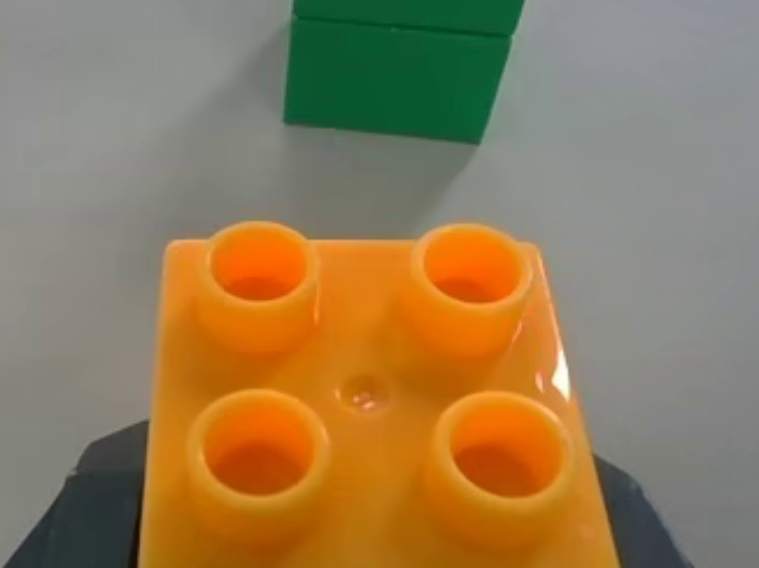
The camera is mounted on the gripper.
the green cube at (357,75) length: 2.9 centimeters
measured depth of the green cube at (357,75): 13.0 centimeters
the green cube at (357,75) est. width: 1.5 centimeters
